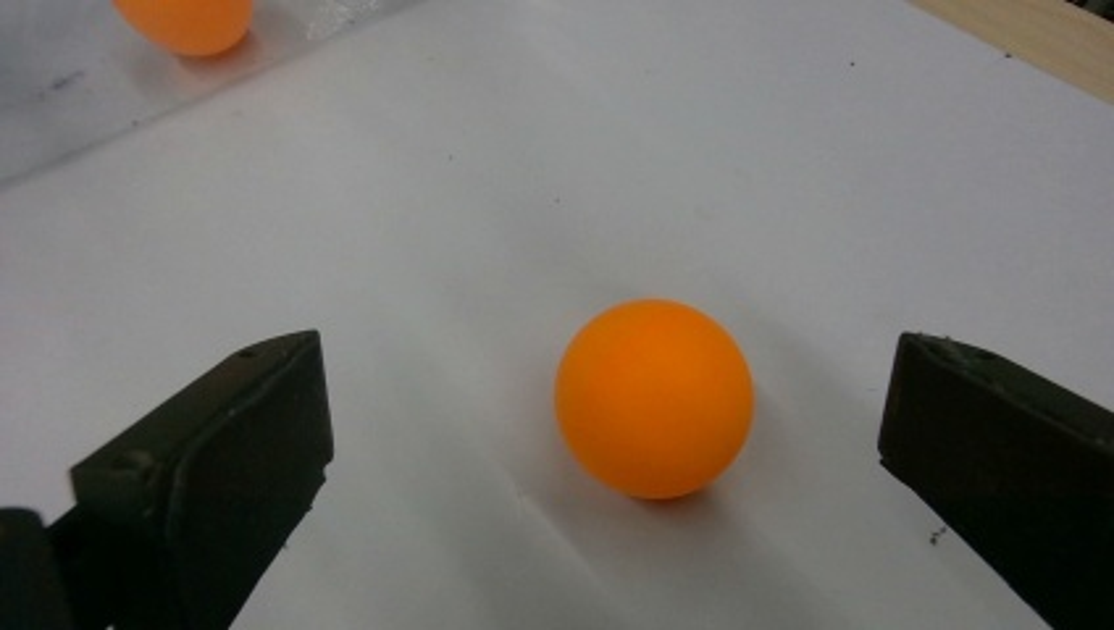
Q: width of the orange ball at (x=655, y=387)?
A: About 38 millimeters.
